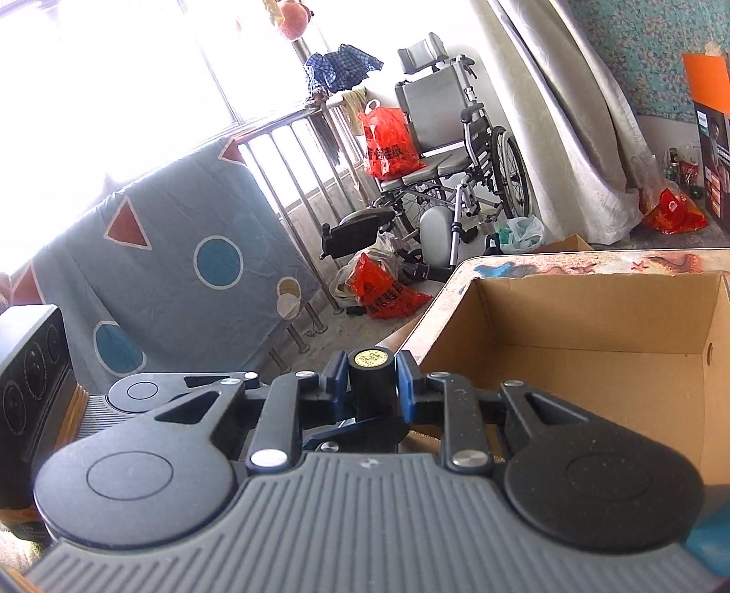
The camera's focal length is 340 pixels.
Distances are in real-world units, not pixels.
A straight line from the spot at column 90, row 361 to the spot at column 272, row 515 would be 1.31m long.
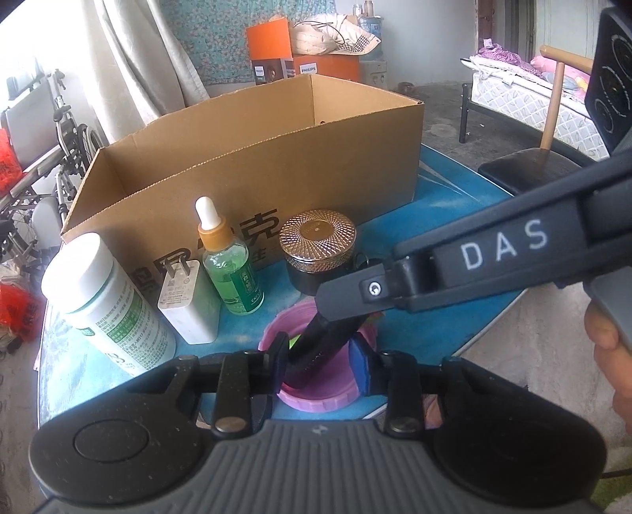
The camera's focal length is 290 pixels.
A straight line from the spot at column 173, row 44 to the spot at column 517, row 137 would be 2.13m long.
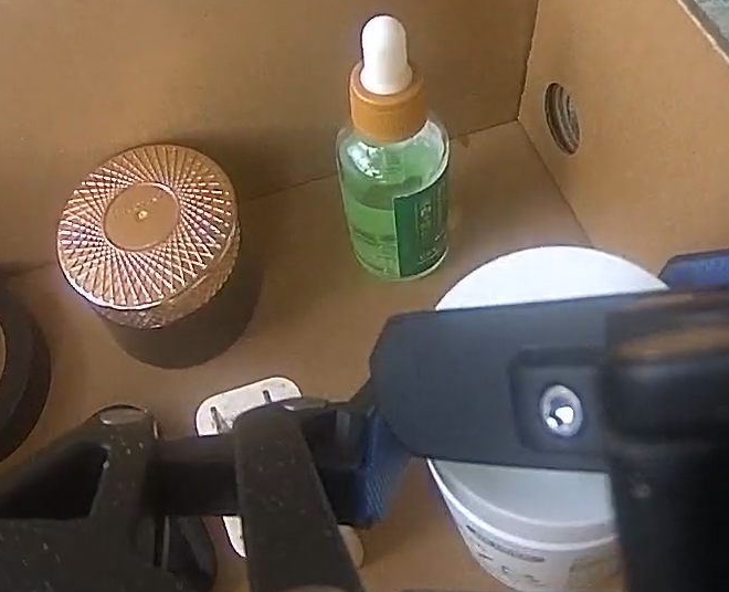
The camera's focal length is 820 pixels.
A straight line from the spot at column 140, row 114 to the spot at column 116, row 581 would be 0.20m long.
